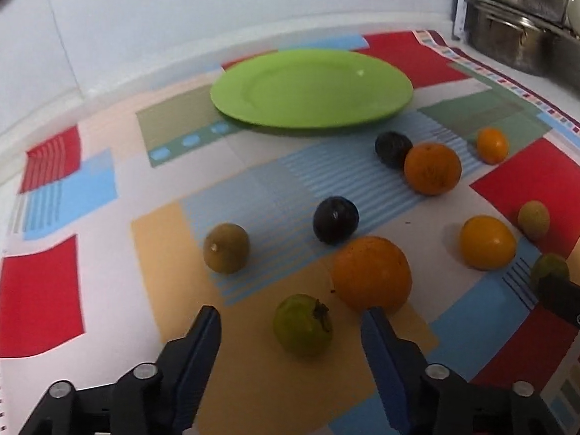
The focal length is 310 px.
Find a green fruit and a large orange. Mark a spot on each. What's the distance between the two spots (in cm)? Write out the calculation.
Green fruit: pixel (304, 329), depth ≈ 12.7 cm
Large orange: pixel (370, 272), depth ≈ 13.1 cm
Offset in the image plane ≈ 3.8 cm
Depth offset = 13.1 - 12.7 = 0.4 cm
Straight-line distance = sqrt(offset in the image plane^2 + depth offset^2) = sqrt(3.8^2 + 0.4^2) = 3.8 cm
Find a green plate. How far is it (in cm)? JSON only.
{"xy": [290, 89], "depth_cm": 31.4}
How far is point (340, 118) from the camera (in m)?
0.25
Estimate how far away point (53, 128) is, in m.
0.29
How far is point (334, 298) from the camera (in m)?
0.16
